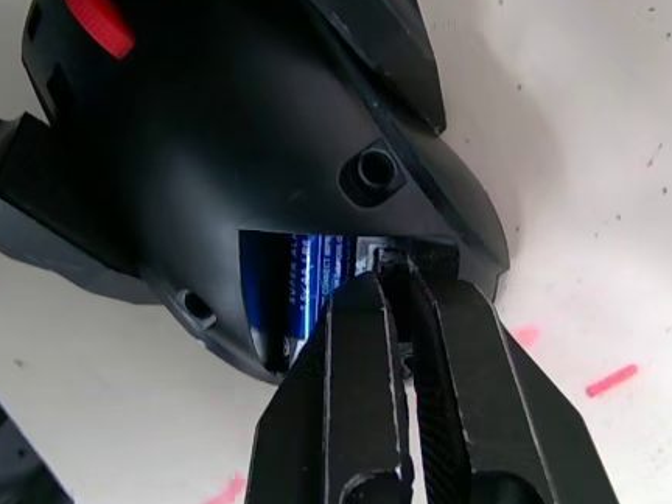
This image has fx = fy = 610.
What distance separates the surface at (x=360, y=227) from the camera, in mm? 102 mm
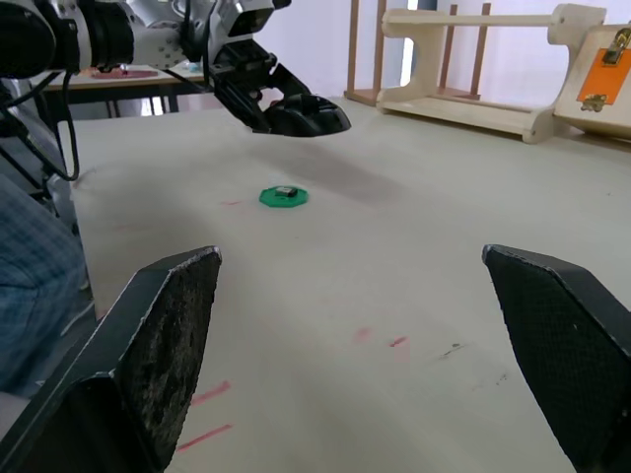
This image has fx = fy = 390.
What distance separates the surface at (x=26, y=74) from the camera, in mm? 309 mm
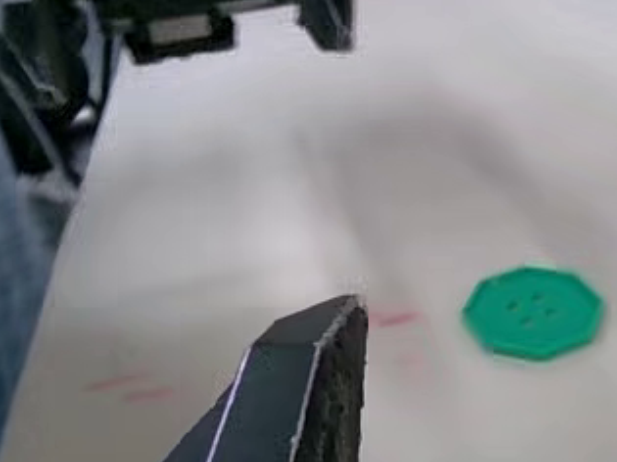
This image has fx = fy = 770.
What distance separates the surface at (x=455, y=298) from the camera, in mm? 268 mm
